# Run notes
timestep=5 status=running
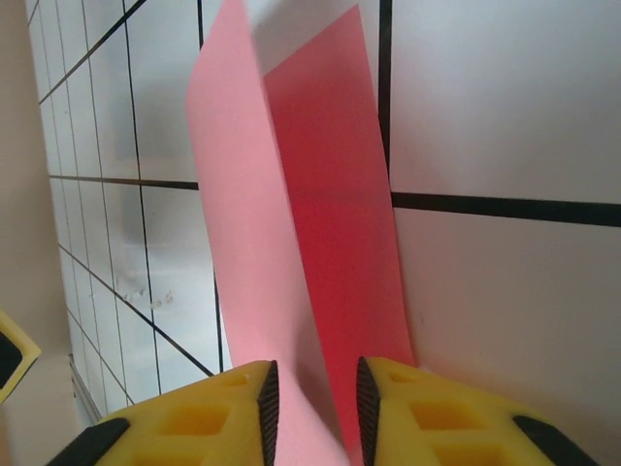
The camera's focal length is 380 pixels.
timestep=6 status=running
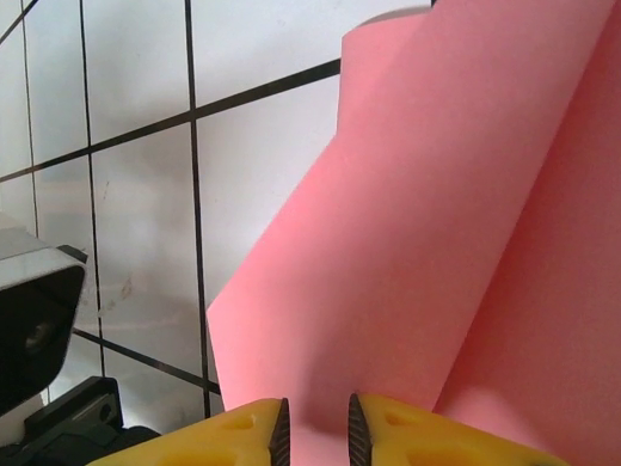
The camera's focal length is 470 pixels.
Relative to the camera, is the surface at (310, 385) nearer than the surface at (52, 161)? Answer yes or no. Yes.
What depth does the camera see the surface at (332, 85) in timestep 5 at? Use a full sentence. The scene depth at the surface at (332, 85) in timestep 5 is 11.0 centimetres.
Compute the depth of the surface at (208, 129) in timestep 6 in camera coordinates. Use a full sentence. The scene depth at the surface at (208, 129) in timestep 6 is 16.6 centimetres.
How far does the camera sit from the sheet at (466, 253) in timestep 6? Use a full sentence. The estimated depth of the sheet at (466, 253) in timestep 6 from the camera is 8.7 centimetres.
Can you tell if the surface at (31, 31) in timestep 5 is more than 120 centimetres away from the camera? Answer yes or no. No.
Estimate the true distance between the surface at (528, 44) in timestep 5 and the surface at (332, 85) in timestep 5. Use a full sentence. Going straight from the surface at (528, 44) in timestep 5 to the surface at (332, 85) in timestep 5 covers 5.2 centimetres.
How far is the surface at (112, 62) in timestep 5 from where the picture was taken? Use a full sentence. The surface at (112, 62) in timestep 5 appears at a camera distance of 26.2 centimetres.
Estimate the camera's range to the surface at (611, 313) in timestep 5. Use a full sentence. Measured from the camera, the surface at (611, 313) in timestep 5 is 6.7 centimetres away.
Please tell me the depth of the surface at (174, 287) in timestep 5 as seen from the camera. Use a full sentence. The scene depth at the surface at (174, 287) in timestep 5 is 22.8 centimetres.
